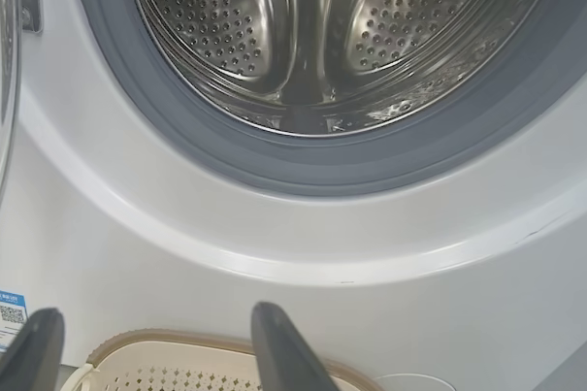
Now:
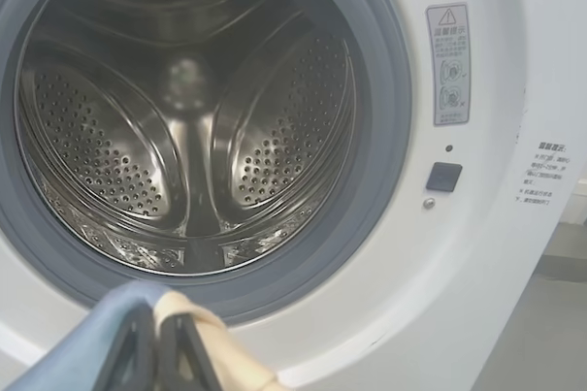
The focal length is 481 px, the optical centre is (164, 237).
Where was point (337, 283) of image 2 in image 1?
[504, 155]
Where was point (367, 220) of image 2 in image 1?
[571, 72]
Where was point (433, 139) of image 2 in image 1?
out of view
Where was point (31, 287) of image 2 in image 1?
[129, 129]
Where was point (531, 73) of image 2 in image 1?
out of view
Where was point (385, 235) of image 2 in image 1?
out of view
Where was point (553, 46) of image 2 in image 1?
out of view
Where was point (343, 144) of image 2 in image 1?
out of view
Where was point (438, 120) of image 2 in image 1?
out of view
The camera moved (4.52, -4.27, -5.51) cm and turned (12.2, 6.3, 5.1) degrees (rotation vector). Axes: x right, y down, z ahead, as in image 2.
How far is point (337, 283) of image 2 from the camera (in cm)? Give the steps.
Match in image 1: (504, 155)
Lens distortion: too large to triangulate
Depth ≈ 40.1 cm
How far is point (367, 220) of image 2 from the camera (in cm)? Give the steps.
Match in image 1: (571, 72)
Lens distortion: too large to triangulate
Depth ≈ 36.9 cm
